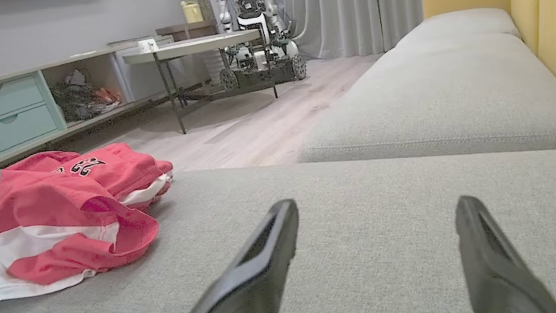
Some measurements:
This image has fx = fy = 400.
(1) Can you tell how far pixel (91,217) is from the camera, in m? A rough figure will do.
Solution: 0.45 m
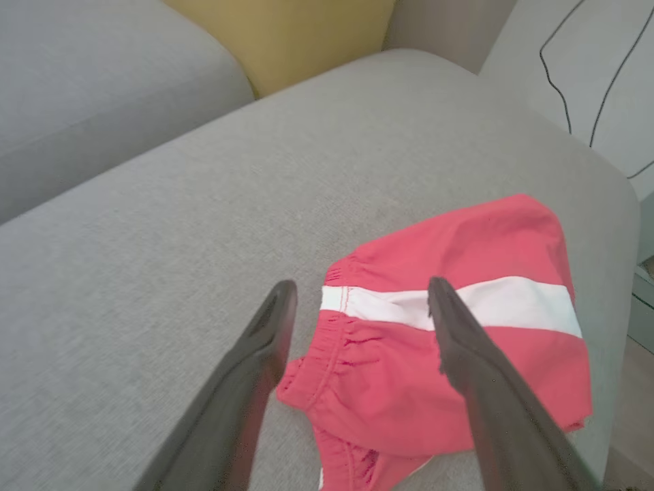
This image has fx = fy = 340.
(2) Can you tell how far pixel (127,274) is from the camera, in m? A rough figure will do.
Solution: 0.25 m
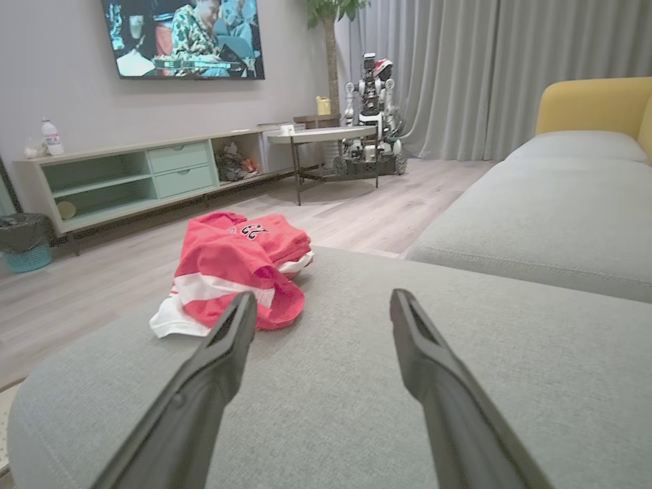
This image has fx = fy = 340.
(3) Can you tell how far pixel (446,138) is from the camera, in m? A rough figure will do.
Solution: 3.63 m
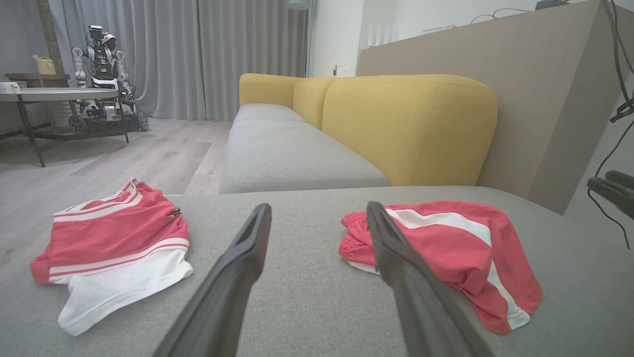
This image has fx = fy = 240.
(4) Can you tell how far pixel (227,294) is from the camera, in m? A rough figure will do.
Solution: 0.06 m
